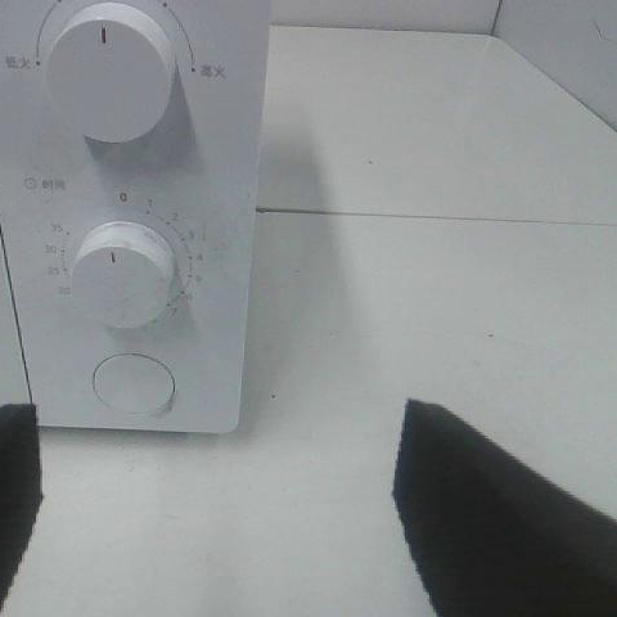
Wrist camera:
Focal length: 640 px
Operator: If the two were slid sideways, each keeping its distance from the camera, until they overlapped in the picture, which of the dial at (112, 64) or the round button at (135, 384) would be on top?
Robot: the dial
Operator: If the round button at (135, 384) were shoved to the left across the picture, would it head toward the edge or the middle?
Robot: the edge
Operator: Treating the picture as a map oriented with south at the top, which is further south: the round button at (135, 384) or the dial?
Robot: the dial
